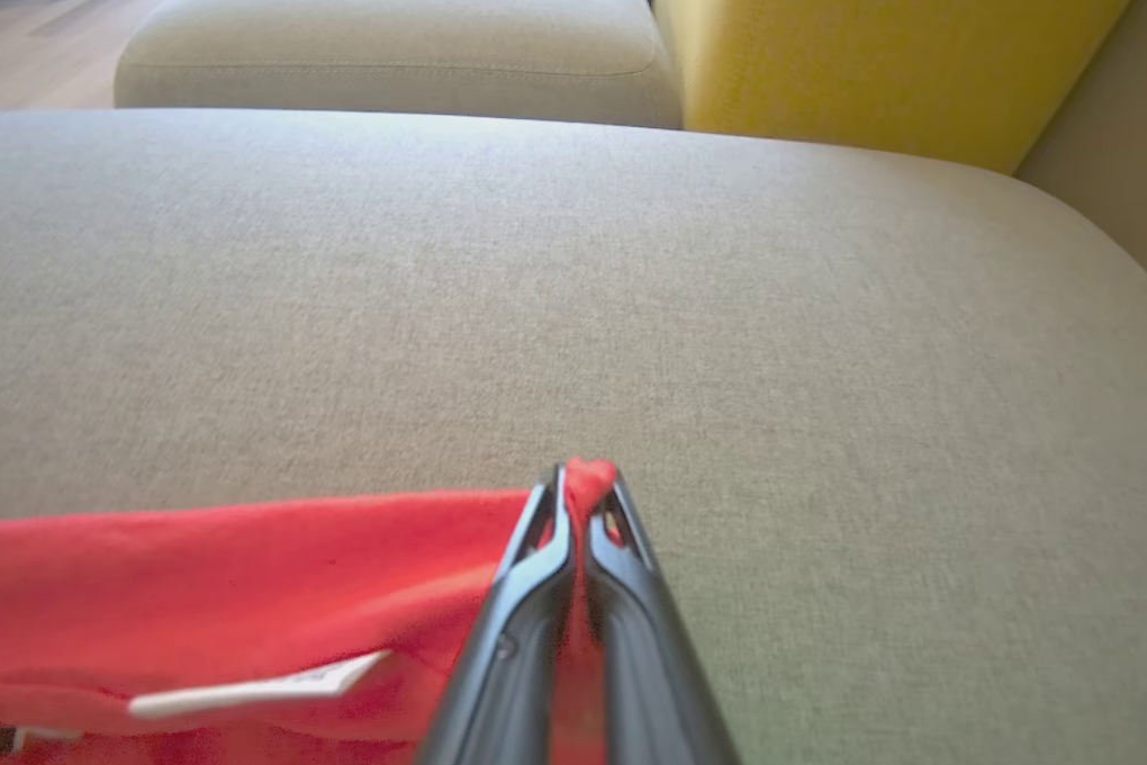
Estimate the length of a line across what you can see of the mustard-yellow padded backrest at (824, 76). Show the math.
Real size ≈ 31.9 cm
Opposite edges: (680, 76), (1077, 76)
Size in pixels = 1077 - 680 = 397 px
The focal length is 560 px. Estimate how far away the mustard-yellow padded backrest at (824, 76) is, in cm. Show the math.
Distance = focal length × real size / size in pixels = 560 × 31.9 / 397 = 45.0 cm
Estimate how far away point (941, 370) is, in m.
0.242
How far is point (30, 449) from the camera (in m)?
0.189
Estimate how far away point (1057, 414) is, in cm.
23.2
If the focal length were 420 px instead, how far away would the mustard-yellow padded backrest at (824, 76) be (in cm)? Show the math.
Distance = focal length × real size / size in pixels = 420 × 31.9 / 397 = 33.7 cm
